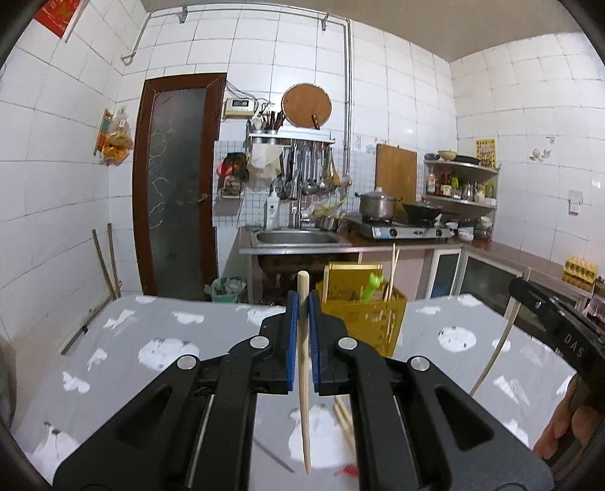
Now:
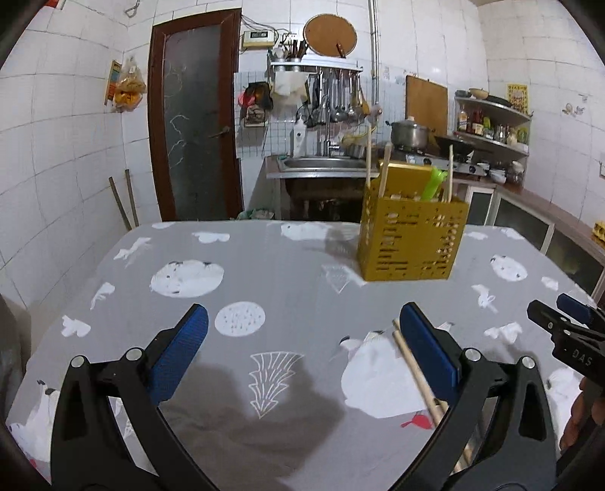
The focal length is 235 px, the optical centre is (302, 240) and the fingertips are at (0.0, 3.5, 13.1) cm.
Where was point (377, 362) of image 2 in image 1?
[319, 428]
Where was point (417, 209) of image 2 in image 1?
[357, 309]
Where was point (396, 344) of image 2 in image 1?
[335, 415]
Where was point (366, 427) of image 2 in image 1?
[305, 475]
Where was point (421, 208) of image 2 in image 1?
[361, 308]
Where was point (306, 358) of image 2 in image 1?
[262, 425]
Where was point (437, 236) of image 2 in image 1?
[377, 327]
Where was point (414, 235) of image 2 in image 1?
[355, 328]
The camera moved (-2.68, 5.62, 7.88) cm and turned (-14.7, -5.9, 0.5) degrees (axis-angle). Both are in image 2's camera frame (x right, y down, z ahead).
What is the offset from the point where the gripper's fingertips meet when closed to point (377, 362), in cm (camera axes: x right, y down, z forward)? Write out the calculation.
In image 1: (319, 428)
Lens distortion: too large to triangulate
Depth by eye ≈ 20.8 cm
Right of the camera ≈ 7.7 cm
Down from the camera ≈ 12.5 cm
From the fingertips = (right, down, depth) - fingertips = (7.7, 12.5, 20.8) - (0.0, 3.5, 13.1) = (7.7, 9.0, 7.7) cm
Between the fingers? no
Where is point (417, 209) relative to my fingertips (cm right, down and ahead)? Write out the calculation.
In image 1: (357, 309)
Lens distortion: too large to triangulate
Depth by eye ≈ 27.7 cm
Right of the camera ≈ 15.0 cm
Down from the camera ≈ -4.0 cm
From the fingertips = (right, down, depth) - fingertips = (15.0, -4.0, 27.7) - (0.0, 3.5, 13.1) = (15.0, -7.5, 14.6) cm
Between the fingers? no
